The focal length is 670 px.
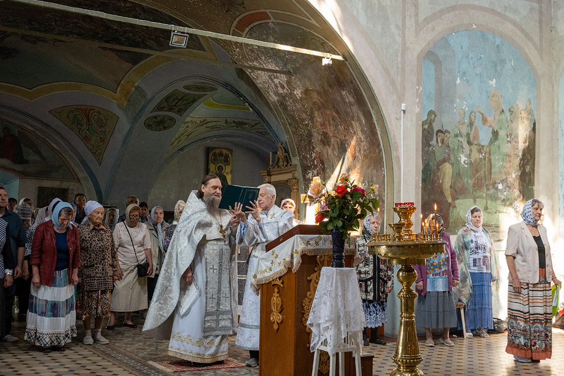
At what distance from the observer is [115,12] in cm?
1211

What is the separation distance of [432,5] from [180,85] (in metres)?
6.52

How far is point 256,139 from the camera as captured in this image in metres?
21.6

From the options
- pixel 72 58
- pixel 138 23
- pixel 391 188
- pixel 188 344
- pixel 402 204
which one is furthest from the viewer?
pixel 72 58

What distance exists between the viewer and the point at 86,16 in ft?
41.5

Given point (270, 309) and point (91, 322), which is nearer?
point (270, 309)

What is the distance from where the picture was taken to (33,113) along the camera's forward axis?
55.7 feet

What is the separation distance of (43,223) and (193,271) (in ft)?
6.42

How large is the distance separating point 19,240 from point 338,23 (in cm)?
508

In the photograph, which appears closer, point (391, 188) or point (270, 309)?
point (270, 309)

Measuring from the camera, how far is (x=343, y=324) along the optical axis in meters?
4.65

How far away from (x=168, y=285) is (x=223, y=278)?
0.58 m

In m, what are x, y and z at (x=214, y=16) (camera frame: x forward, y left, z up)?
(11.03, 1.12, 2.82)

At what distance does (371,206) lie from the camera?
16.5ft

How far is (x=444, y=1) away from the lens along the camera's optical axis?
1044 centimetres

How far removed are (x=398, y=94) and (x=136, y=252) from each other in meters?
4.48

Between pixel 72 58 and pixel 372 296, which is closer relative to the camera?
pixel 372 296

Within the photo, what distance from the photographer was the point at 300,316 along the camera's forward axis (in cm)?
502

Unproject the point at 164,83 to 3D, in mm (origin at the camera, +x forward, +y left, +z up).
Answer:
(15083, 2625, 2350)

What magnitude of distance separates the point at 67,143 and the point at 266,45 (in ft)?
32.6

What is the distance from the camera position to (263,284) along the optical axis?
5487mm

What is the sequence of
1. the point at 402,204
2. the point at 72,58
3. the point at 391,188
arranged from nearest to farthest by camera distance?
1. the point at 402,204
2. the point at 391,188
3. the point at 72,58

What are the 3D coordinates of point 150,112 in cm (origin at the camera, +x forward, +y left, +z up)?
(1600, 313, 180)
